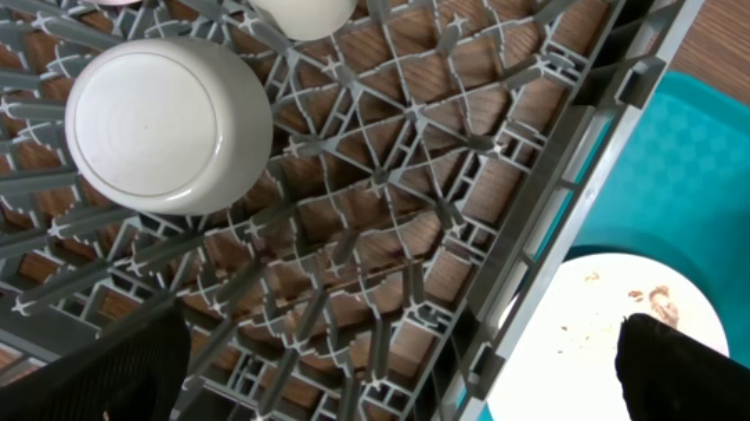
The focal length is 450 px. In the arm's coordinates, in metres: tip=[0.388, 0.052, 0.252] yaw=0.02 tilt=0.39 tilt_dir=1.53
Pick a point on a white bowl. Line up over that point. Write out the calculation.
White bowl: pixel (169, 111)
Going straight down, the gripper lands at: (396, 194)
Gap right in the image ≈ -0.128 m
Gap up in the image ≈ 0.056 m
Image right, in the arm's axes = (cos(yaw), sin(yaw)) = (cos(0.02), sin(0.02)) = (1.000, 0.020)
Image up, in the arm's axes = (-sin(yaw), cos(yaw)) = (-0.020, 1.000)
Move = gap right × image right + gap up × image up = -0.128 × (1.000, 0.020) + 0.056 × (-0.020, 1.000) = (-0.129, 0.053) m
Target = tip + move = (0.388, 0.052) + (-0.129, 0.053) = (0.259, 0.105) m
Distance to move = √((-0.129)² + 0.053²) = 0.139 m
Lined up to begin with (within 0.02 m)? 0.139 ≥ 0.02, so no
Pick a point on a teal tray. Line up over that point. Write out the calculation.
Teal tray: pixel (703, 201)
Going straight down, the gripper lands at: (396, 194)
Gap right in the image ≈ 0.242 m
Gap up in the image ≈ -0.005 m
Image right, in the arm's axes = (cos(yaw), sin(yaw)) = (cos(0.02), sin(0.02)) = (1.000, 0.020)
Image up, in the arm's axes = (-sin(yaw), cos(yaw)) = (-0.020, 1.000)
Move = gap right × image right + gap up × image up = 0.242 × (1.000, 0.020) + (-0.005) × (-0.020, 1.000) = (0.242, 0.000) m
Target = tip + move = (0.388, 0.052) + (0.242, 0.000) = (0.630, 0.052) m
Distance to move = √(0.242² + 0.000²) = 0.242 m
Lined up to begin with (within 0.02 m)? 0.242 ≥ 0.02, so no
